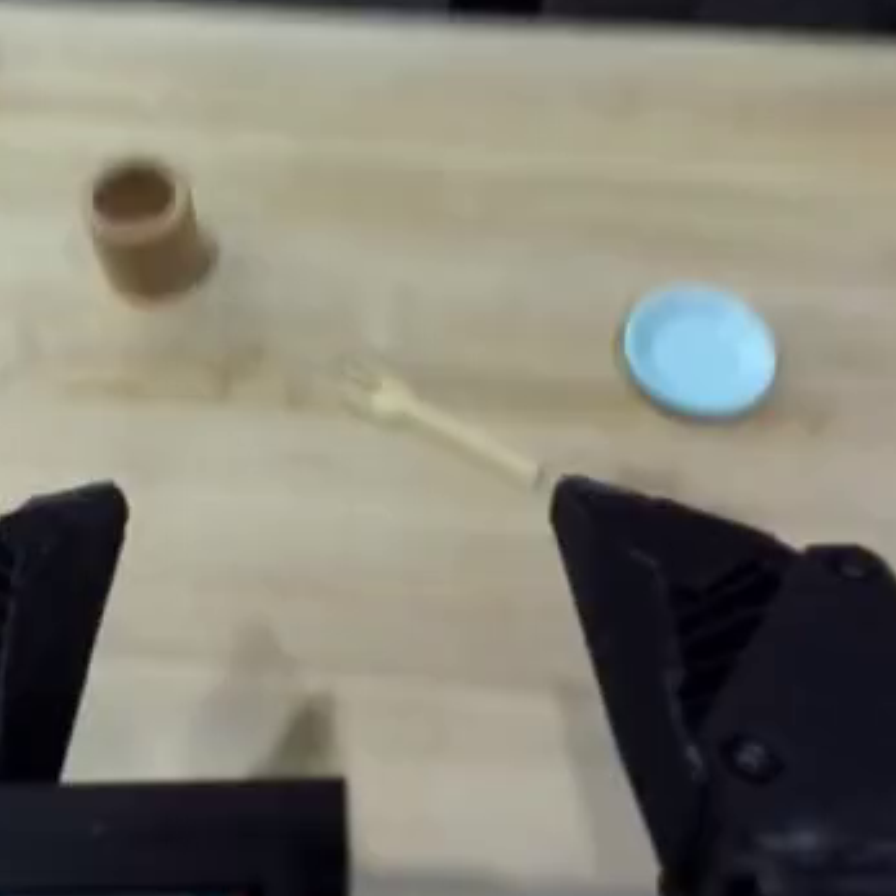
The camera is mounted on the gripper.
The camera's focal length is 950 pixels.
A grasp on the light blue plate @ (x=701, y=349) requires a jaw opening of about 85 millimetres.
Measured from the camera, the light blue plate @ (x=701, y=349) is 513 millimetres away.
